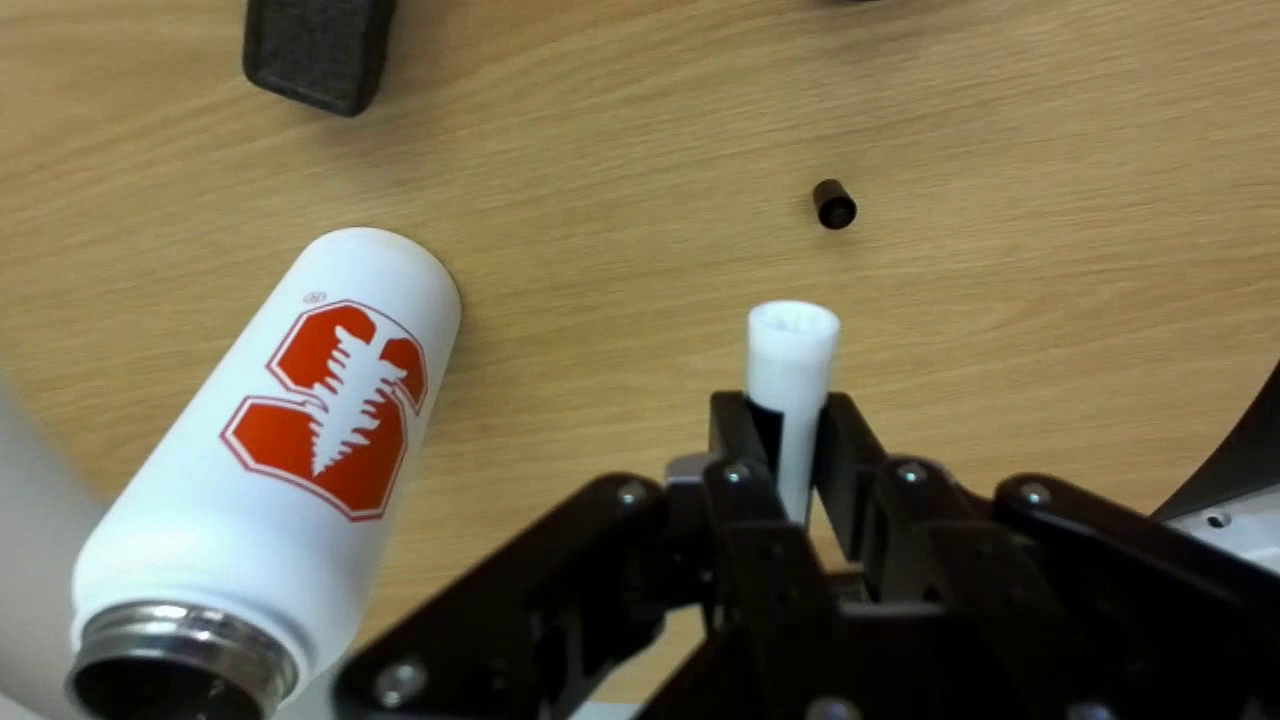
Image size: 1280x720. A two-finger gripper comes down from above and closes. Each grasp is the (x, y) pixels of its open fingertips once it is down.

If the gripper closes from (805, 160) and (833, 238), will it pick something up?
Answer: Yes

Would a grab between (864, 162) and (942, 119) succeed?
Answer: No

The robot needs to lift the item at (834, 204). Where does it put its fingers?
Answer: [[794, 216], [865, 176]]

